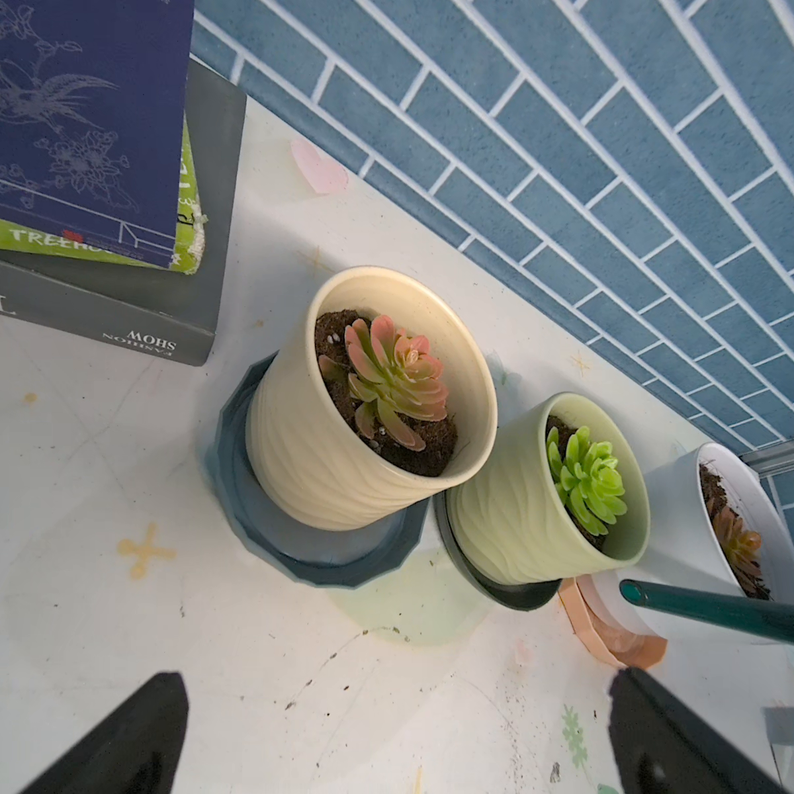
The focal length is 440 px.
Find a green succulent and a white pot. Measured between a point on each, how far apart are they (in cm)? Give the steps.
Green succulent: pixel (585, 478), depth ≈ 25.8 cm
White pot: pixel (325, 478), depth ≈ 19.4 cm
Gap across the image ≈ 14.1 cm
Depth gap = 25.8 − 19.4 = 6.4 cm
Straight-line distance = √(gap across the image² + depth gap²) = √(14.1² + 6.4²) = 15.5 cm
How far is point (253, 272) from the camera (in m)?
0.290
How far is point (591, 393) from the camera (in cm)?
48.4
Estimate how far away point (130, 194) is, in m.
0.181
